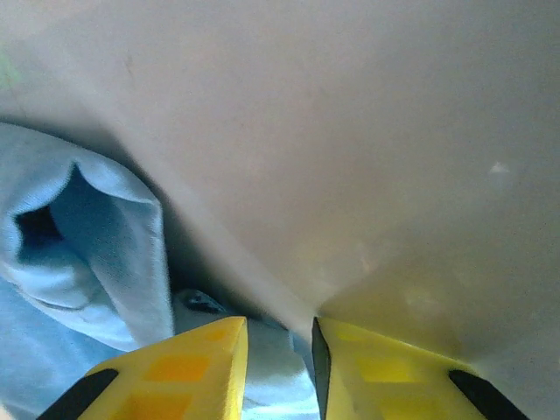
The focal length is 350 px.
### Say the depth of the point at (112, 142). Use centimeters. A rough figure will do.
Its depth is about 9 centimeters.

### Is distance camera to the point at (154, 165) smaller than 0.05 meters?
No

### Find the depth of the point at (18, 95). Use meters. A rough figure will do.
It's about 0.11 meters away.

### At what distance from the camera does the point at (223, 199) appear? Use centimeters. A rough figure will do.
Maybe 8 centimeters.

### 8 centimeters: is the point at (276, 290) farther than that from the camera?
Yes

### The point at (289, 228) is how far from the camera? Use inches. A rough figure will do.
Roughly 3 inches.

